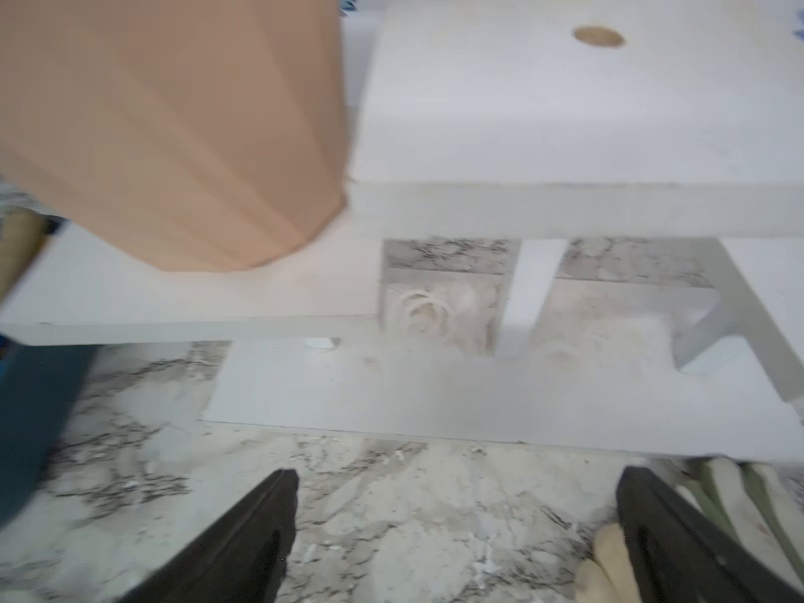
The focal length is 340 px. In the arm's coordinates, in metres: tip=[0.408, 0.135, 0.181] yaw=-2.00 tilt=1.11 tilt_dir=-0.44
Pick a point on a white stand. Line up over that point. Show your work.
White stand: at (592, 131)
Where the gripper would land: (445, 539)
Offset right in the image ≈ 0.032 m
Offset up in the image ≈ 0.063 m
Image right, in the arm's axes = (cos(yaw), sin(yaw)) = (cos(-2.00), sin(-2.00)) = (-0.416, -0.909)
Image up, in the arm's axes = (-sin(yaw), cos(yaw)) = (0.909, -0.416)
Move = offset right × image right + offset up × image up = 0.032 × (-0.416, -0.909) + 0.063 × (0.909, -0.416) = (0.044, -0.055) m
Target = tip + move = (0.408, 0.135) + (0.044, -0.055) = (0.452, 0.080) m
Length of the move = √(0.044² + (-0.055)²) = 0.070 m
Lined up before moving (within 0.02 m)? 0.070 ≥ 0.02, so no
